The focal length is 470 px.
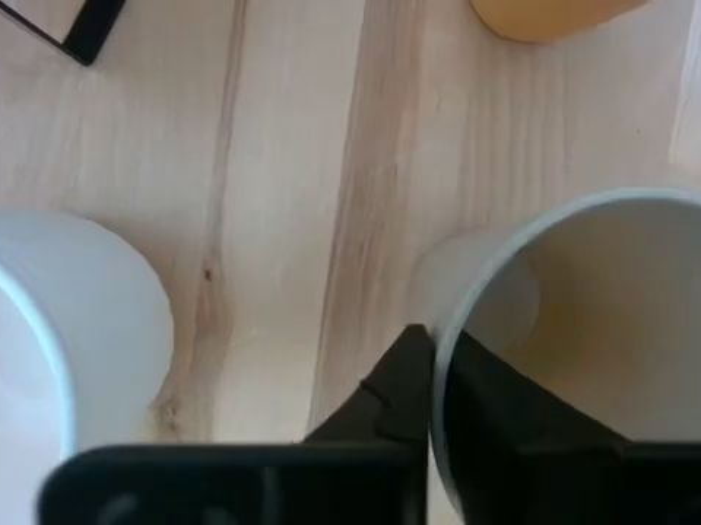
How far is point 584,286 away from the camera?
0.147 meters

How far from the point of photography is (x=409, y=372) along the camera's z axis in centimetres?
7.8

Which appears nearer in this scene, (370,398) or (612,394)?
(370,398)

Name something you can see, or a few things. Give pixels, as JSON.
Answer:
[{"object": "orange cup", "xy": [548, 13]}, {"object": "white mug", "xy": [22, 336]}]

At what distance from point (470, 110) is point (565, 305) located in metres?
0.085

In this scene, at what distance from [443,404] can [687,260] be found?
0.221ft

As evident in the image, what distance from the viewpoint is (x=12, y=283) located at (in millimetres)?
92

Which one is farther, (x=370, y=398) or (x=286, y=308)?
(x=286, y=308)

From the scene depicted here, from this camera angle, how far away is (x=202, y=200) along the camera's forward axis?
0.177 meters

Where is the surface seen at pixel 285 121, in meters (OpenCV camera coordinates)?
(-0.024, -0.052, 0.179)

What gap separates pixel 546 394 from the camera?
0.069 metres

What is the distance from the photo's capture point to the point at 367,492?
0.117ft

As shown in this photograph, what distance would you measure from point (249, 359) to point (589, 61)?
18.3cm

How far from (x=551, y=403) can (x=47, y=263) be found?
10.7 cm

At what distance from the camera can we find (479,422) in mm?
70

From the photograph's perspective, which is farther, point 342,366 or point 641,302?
point 342,366

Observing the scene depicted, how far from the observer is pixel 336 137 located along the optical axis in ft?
0.594

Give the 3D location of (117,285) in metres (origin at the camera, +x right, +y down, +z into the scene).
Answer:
(-0.065, 0.006, 0.137)
